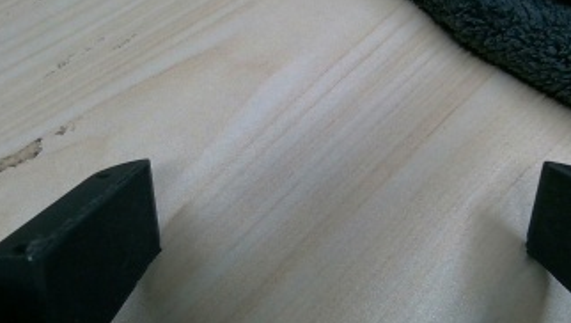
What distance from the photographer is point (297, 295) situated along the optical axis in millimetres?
93

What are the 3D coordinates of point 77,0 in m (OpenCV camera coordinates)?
(-0.074, -0.057, 0.139)

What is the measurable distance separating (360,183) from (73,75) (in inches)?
3.79

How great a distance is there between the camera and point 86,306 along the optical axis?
0.065 metres

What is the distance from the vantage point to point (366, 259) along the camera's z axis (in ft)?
0.314

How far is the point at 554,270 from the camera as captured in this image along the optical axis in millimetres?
79

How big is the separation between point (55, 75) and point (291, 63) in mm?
75

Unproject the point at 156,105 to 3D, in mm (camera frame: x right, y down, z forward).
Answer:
(-39, -17, 118)

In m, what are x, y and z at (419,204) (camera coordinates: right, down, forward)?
(0.036, 0.012, 0.101)

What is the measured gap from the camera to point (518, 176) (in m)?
0.102

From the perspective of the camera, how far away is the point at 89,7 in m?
0.138

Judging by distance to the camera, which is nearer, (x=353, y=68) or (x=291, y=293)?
(x=291, y=293)

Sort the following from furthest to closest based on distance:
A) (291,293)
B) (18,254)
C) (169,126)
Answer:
(169,126), (291,293), (18,254)

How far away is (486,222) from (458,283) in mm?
18

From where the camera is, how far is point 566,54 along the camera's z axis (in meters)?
0.107

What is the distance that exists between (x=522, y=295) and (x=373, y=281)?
0.118 ft

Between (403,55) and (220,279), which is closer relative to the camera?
(220,279)

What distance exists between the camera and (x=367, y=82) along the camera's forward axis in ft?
0.387

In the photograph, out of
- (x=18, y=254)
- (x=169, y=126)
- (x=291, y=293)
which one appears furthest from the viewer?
(x=169, y=126)

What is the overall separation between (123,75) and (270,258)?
75 mm

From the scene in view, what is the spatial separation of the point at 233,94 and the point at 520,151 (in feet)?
0.281

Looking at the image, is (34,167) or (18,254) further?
(34,167)

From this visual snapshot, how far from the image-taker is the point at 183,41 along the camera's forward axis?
0.422 ft
